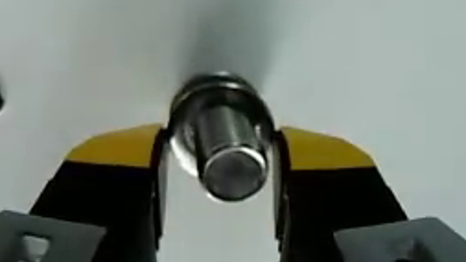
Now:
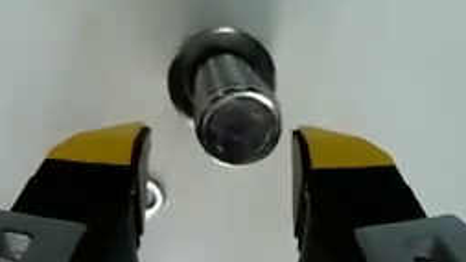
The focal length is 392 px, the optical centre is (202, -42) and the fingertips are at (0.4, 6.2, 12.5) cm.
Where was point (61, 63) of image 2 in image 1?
[71, 85]
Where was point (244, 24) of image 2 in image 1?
[242, 68]
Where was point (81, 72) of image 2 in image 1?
[89, 94]
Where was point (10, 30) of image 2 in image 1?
[23, 54]
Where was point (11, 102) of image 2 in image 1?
[23, 115]
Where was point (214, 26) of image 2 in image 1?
[215, 70]
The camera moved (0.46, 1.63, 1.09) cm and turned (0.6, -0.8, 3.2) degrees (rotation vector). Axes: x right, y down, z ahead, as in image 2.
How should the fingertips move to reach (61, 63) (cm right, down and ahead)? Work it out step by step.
Match in image 1: (71, 85)
Lens distortion: too large to triangulate
Depth by eye ≈ 13.7 cm
Right of the camera ≈ -5.3 cm
Down from the camera ≈ 3.9 cm
Offset = (right, down, depth) - fingertips = (-5.3, 3.9, 13.7) - (0.4, 6.2, 12.5) = (-5.7, -2.3, 1.2) cm
Between the fingers? no
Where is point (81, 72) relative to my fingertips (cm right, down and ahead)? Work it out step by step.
Match in image 1: (89, 94)
Lens distortion: too large to triangulate
Depth by eye ≈ 13.7 cm
Right of the camera ≈ -4.5 cm
Down from the camera ≈ 4.2 cm
Offset = (right, down, depth) - fingertips = (-4.5, 4.2, 13.7) - (0.4, 6.2, 12.5) = (-4.9, -2.0, 1.2) cm
Between the fingers? no
